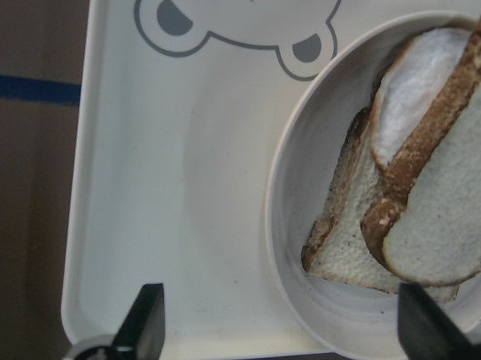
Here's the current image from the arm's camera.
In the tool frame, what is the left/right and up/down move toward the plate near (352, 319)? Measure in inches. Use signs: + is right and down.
(2.2, 2.5)
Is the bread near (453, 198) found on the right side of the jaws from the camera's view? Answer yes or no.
yes
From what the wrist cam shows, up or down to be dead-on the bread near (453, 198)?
up
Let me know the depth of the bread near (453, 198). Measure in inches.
8.4
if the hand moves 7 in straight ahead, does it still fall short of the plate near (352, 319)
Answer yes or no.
no
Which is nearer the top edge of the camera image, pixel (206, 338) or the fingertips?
the fingertips
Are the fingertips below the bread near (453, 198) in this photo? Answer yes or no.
yes
